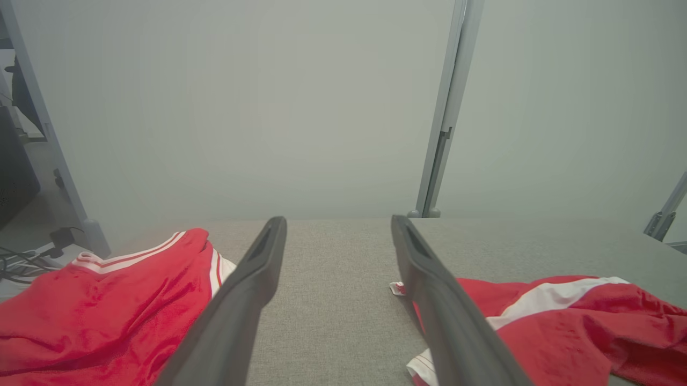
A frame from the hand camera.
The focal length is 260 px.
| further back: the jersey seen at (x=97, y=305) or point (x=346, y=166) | point (x=346, y=166) |
